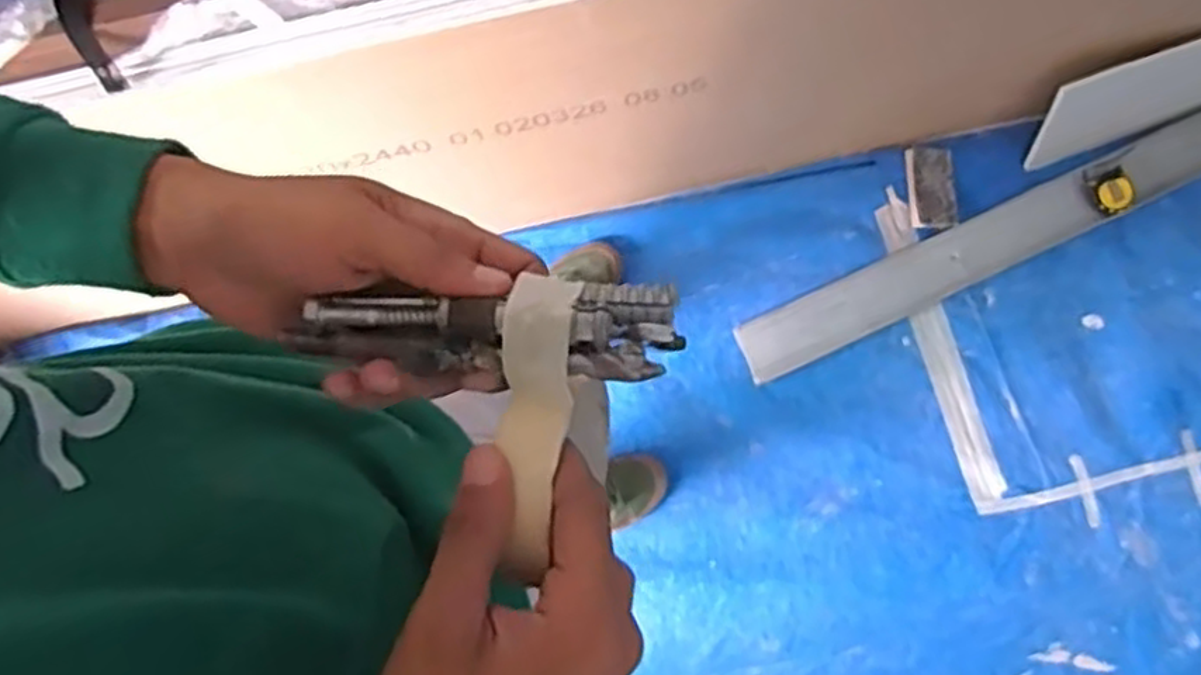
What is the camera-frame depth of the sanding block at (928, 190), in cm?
146.9
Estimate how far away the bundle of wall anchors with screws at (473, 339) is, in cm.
33.1
